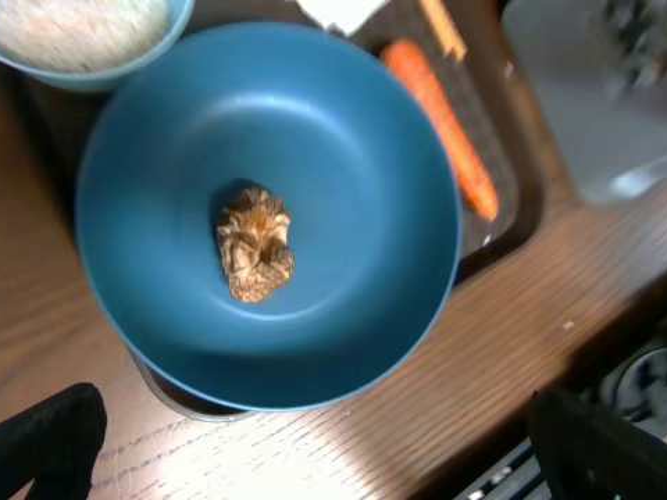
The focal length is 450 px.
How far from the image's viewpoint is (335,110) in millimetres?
276

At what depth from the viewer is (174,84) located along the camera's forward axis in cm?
23.5

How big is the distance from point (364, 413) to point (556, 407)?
21.6cm

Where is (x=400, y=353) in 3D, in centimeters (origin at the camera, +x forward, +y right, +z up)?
(24.8, 3.7, -5.7)

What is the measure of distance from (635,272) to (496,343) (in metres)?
0.150

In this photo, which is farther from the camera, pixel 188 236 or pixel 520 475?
pixel 520 475

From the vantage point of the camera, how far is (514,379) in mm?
330

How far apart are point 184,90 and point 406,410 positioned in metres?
0.238

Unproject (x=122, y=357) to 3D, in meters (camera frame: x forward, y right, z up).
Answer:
(0.246, -0.117, -0.060)

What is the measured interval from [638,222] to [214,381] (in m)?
0.365

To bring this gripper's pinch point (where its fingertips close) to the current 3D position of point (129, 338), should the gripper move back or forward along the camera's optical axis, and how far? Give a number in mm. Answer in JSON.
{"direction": "forward", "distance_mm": 112}

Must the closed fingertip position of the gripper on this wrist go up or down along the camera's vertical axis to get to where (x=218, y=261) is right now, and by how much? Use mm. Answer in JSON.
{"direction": "up", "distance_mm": 27}

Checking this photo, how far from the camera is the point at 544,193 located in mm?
334

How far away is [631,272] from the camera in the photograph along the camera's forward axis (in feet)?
1.234

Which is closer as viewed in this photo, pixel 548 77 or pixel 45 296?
pixel 45 296

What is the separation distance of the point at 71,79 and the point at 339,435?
24.7 cm

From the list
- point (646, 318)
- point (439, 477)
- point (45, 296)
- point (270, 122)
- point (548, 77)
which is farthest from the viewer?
point (646, 318)

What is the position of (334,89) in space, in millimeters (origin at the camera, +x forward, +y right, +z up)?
(266, 0, 95)

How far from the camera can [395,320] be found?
0.267 m

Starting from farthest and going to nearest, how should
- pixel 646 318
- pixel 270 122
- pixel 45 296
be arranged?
pixel 646 318 > pixel 270 122 > pixel 45 296

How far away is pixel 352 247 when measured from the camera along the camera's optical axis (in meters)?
0.290

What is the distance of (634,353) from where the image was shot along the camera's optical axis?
0.338 meters

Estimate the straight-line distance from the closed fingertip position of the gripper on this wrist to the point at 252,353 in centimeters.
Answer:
16.8

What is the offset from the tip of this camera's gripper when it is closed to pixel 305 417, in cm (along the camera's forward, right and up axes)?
(18.1, -1.4, -6.9)

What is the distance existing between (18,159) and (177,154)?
0.083m

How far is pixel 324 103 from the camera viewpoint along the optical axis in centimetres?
27.4
